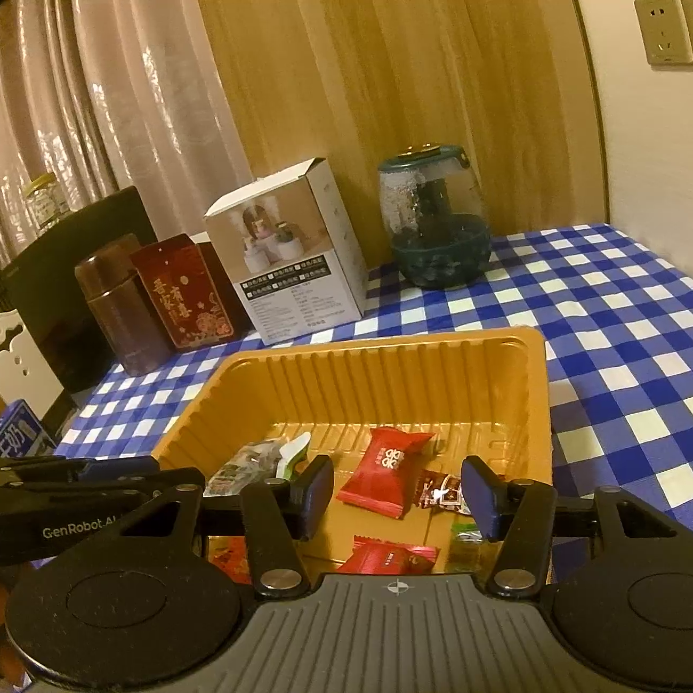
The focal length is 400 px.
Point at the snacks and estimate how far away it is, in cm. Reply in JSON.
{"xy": [385, 472], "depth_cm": 25.1}
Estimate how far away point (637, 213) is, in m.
0.455
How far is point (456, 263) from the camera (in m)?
0.445
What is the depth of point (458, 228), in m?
0.425
